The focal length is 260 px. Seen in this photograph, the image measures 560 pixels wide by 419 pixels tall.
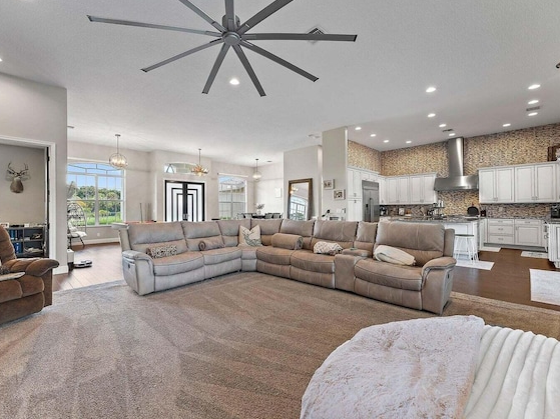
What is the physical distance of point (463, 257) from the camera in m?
6.14

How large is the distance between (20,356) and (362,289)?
3553mm

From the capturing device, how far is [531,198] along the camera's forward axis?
7162 mm

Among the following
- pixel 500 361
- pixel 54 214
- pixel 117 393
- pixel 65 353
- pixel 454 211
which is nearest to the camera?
pixel 500 361

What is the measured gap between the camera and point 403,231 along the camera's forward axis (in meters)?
3.83

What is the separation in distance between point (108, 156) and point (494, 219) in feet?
40.0

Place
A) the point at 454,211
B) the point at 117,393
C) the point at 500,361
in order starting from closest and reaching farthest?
the point at 500,361
the point at 117,393
the point at 454,211

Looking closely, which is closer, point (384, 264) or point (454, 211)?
point (384, 264)

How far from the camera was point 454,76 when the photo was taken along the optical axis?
13.7ft

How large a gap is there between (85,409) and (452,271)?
3686 millimetres

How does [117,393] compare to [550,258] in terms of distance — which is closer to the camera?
[117,393]

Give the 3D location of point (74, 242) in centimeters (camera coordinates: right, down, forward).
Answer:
(-675, 108, 844)

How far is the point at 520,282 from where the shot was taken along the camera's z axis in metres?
4.24

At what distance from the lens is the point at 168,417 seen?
59.8 inches

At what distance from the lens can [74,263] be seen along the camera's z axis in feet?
17.7

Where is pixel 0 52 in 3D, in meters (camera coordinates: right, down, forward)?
(-3.77, -2.12, 3.43)

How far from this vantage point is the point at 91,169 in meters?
8.67

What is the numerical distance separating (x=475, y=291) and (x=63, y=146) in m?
7.18

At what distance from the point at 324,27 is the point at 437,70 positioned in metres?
2.07

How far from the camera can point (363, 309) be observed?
10.3ft

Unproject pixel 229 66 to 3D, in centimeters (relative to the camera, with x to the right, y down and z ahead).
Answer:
(-74, -210, 382)

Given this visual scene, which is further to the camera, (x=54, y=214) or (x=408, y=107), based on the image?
(x=408, y=107)

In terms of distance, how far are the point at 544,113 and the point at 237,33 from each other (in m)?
7.44
